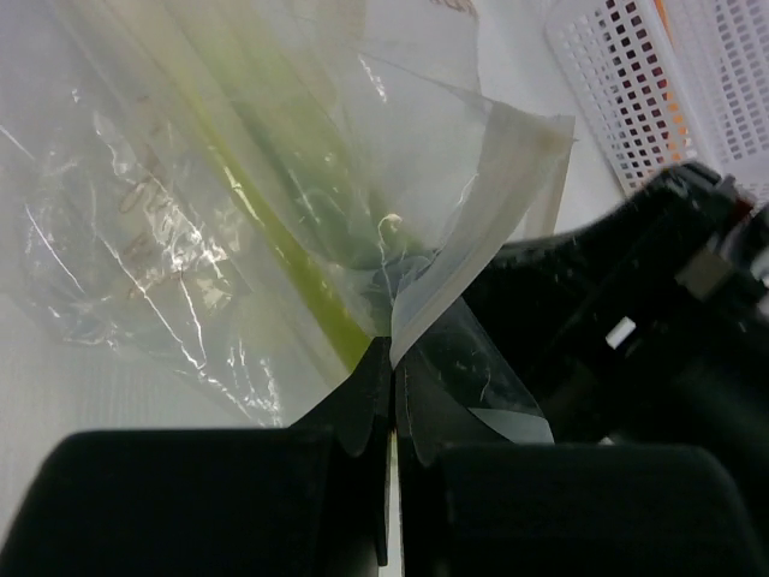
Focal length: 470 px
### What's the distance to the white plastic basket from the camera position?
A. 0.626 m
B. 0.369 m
B. 0.369 m

